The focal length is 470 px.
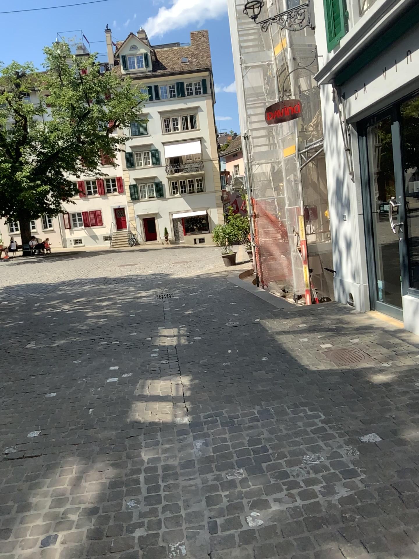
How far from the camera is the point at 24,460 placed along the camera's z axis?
3.04 m

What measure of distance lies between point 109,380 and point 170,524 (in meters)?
2.43

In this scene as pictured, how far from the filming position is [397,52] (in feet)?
14.7

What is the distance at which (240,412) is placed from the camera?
3.47 m

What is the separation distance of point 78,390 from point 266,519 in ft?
8.43

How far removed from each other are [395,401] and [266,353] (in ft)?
5.72

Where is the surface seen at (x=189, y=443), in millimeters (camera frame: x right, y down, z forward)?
(-135, 1087, 3080)

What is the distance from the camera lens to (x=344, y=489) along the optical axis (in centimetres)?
236

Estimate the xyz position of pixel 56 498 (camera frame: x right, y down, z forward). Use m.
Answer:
(-0.84, 1.20, 2.57)

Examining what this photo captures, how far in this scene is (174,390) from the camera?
4.11 metres

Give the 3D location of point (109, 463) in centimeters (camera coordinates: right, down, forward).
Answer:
(-63, 115, 292)

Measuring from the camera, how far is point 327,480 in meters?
2.45

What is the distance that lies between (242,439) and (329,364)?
1512mm

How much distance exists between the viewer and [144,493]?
2.54 meters

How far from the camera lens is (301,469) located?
2586 mm

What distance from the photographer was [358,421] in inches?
121
